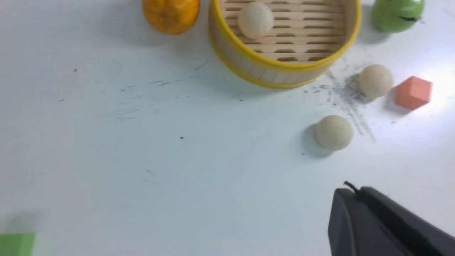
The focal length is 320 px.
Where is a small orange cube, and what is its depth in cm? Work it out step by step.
Location: (414, 88)
Edge pixels: (411, 109), (416, 77)
Apparent size = sqrt((416 - 411)^2 + (109 - 77)^2) = 32 px
Real size: about 5.2 cm
Depth = focal length * real size / apparent size = 320 * 5.2 / 32 = 52.0 cm
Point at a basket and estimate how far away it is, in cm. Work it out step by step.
Location: (315, 44)
Edge pixels: (212, 44), (351, 44)
Apparent size = 351 - 212 = 139 px
Real size: about 19.9 cm
Depth = focal length * real size / apparent size = 320 * 19.9 / 139 = 45.8 cm
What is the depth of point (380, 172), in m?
0.480
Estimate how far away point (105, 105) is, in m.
0.445
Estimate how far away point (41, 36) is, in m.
0.461
